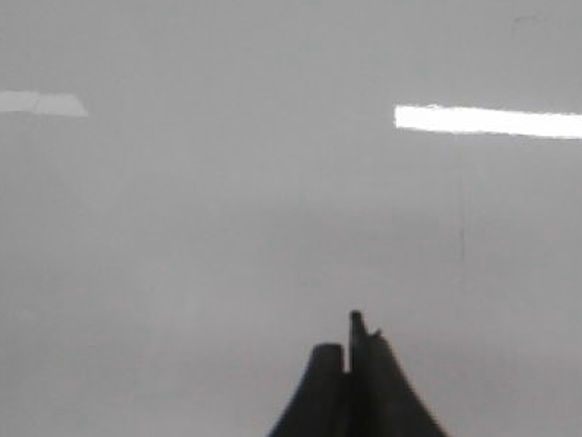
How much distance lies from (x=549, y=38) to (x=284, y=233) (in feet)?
0.46

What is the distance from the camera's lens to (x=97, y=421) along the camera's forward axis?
341 millimetres

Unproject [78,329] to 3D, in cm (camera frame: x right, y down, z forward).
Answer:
(-9.7, 5.1, 34.2)

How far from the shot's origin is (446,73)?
0.30m

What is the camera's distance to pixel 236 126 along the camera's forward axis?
323mm

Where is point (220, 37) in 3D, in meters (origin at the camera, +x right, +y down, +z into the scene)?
(-0.032, -0.082, 0.325)

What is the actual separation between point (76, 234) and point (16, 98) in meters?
0.07

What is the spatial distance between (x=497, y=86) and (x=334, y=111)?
0.07 metres

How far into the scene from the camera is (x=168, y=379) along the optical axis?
0.33 meters

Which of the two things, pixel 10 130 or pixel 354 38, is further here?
pixel 10 130

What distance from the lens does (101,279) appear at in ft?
1.11

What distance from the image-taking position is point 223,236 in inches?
12.79

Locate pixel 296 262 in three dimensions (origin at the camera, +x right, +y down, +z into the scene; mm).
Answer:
(2, 19, 317)

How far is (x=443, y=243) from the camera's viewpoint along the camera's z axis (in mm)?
302

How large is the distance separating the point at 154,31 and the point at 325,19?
0.08 m

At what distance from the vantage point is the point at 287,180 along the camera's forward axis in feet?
1.04

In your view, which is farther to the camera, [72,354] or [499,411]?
[72,354]

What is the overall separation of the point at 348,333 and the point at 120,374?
0.352 ft

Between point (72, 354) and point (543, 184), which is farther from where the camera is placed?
point (72, 354)

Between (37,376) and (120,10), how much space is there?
17.3cm

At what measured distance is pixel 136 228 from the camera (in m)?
0.33
